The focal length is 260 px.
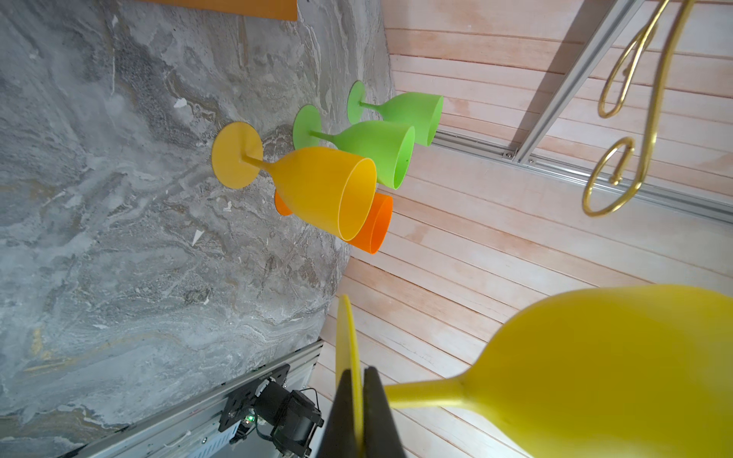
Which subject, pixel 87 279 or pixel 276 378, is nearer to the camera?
pixel 87 279

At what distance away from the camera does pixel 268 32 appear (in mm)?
287

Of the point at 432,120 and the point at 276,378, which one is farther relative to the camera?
the point at 276,378

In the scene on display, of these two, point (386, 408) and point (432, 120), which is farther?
point (432, 120)

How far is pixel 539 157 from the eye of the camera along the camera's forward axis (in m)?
0.735

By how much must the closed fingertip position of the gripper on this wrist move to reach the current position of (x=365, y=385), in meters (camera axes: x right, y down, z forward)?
(0.002, -0.005, -0.012)

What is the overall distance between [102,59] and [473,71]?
62.9cm

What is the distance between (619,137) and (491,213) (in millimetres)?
309

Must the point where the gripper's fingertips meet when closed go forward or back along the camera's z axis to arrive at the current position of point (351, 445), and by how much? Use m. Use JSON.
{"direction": "back", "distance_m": 0.032}

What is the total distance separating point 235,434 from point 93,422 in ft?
1.076

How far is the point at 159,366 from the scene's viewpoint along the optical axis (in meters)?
0.303

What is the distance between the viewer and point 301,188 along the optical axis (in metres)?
0.234

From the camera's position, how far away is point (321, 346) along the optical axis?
2.701ft

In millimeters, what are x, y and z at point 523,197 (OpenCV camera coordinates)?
(484, -102, 759)

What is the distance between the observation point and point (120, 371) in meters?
0.264

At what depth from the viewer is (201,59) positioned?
234 mm

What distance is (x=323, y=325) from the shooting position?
83.7 cm

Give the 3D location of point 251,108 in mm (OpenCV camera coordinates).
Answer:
(-126, -137, 299)

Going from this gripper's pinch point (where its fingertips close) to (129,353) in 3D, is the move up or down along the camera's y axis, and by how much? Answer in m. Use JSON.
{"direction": "down", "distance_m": 0.066}

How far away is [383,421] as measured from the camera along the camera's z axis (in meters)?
0.068

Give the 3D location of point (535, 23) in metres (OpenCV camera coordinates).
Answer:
(0.302, -0.339, 0.439)

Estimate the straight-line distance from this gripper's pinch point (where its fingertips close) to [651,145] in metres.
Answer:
0.169

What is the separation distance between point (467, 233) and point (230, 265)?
667 millimetres

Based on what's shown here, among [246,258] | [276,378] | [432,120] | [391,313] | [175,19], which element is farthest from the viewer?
[391,313]

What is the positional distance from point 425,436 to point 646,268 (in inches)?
28.92

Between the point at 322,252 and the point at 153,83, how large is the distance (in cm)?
43.0

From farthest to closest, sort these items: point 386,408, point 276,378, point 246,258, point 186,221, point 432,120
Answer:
point 276,378 > point 432,120 > point 246,258 > point 186,221 > point 386,408
